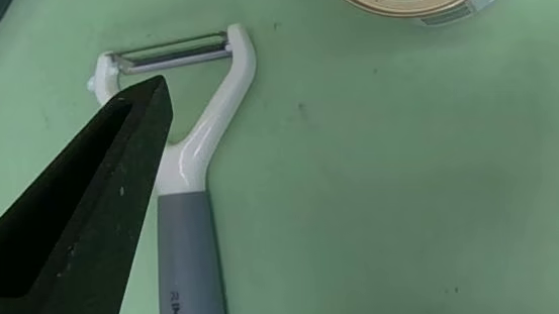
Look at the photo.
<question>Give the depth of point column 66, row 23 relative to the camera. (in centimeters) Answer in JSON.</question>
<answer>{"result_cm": 27.6}</answer>
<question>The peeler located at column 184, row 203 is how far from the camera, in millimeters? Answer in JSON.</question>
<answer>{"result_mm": 243}</answer>
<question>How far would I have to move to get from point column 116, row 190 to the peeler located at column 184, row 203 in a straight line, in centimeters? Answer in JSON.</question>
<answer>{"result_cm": 14.1}</answer>
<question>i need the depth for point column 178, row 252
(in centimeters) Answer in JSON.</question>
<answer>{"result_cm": 24.0}</answer>
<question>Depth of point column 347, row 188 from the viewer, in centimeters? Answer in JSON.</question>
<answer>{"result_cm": 23.2}</answer>
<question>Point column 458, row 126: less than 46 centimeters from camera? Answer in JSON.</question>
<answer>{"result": true}</answer>
